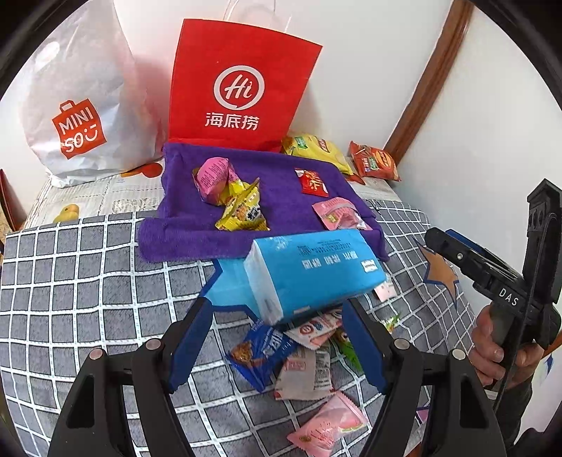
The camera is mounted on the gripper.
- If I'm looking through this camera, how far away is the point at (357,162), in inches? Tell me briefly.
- Depth: 21.9 inches.
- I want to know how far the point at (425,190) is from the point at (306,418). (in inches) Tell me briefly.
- Around 28.0 inches, point to point.
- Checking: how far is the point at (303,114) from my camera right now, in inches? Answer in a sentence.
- That's 18.8 inches.
